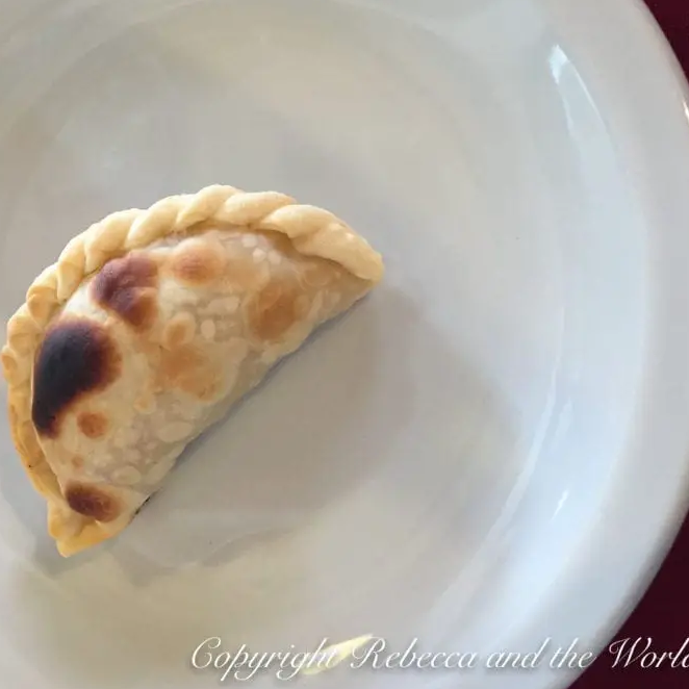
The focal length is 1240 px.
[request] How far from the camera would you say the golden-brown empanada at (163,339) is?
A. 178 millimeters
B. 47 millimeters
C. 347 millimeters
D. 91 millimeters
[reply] C.
